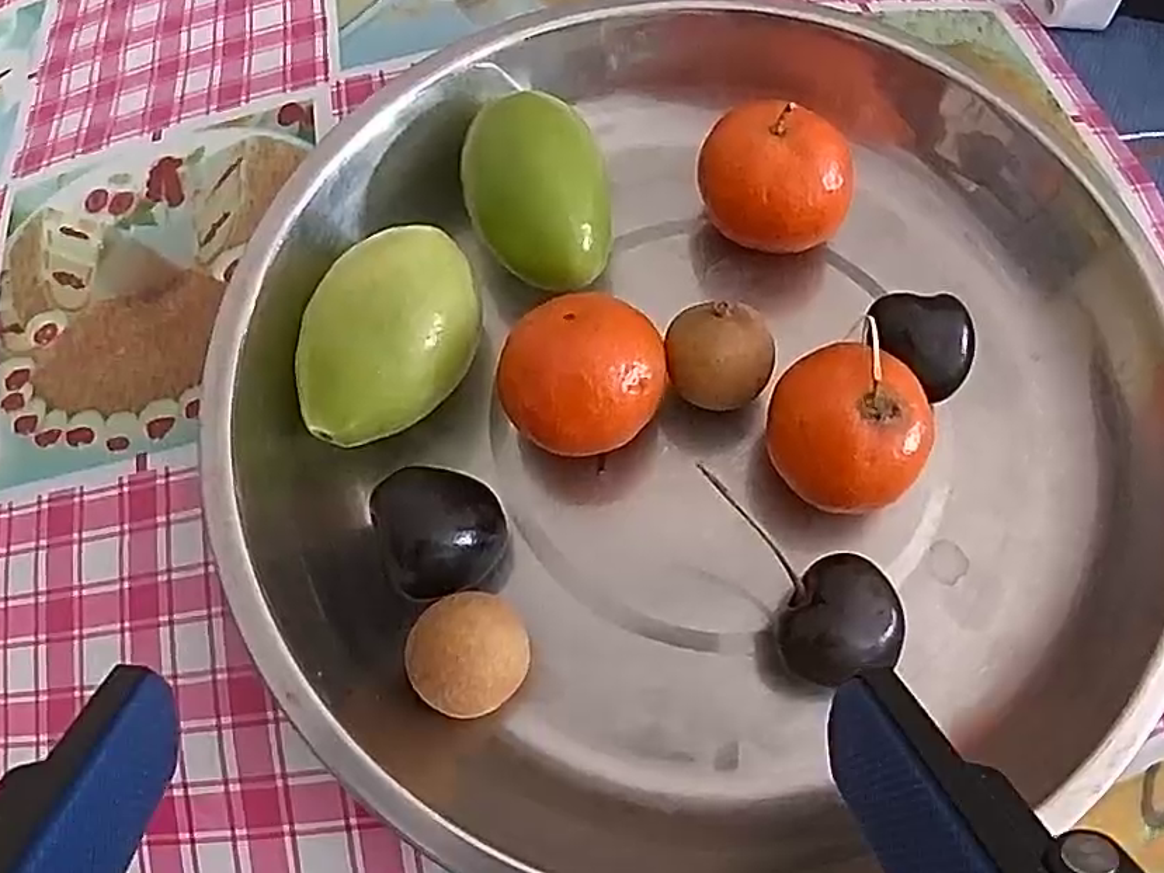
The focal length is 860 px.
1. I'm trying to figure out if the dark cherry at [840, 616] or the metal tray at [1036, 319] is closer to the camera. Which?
The dark cherry
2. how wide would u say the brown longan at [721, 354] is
2.4 centimetres
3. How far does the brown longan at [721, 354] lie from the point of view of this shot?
18.1 centimetres
